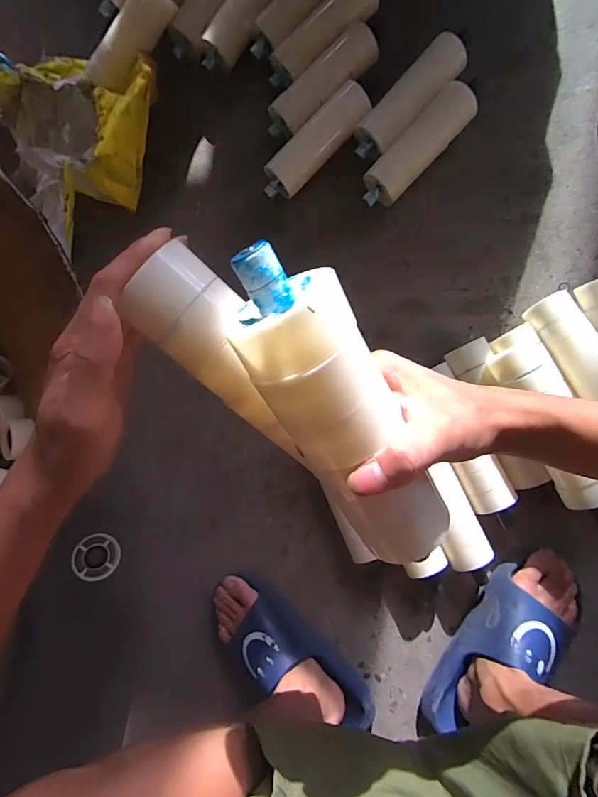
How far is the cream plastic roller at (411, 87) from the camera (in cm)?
60.3
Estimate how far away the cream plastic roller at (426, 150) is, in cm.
61.0
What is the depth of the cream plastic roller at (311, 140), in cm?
62.7
